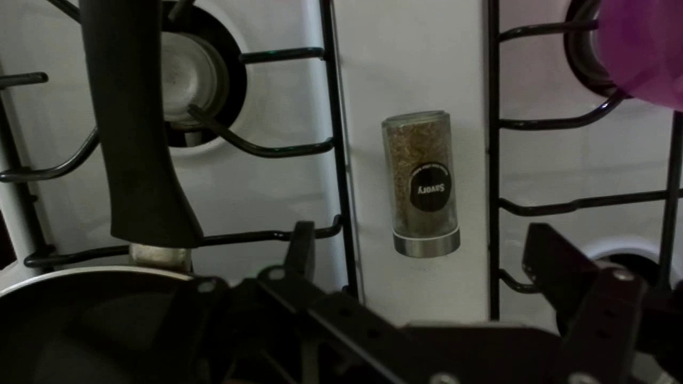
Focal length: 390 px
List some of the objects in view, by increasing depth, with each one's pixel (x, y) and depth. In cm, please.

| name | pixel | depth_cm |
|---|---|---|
| purple plastic object | [640, 42] | 21.7 |
| glass spice jar | [418, 145] | 24.1 |
| black metal stove grate | [45, 256] | 29.2 |

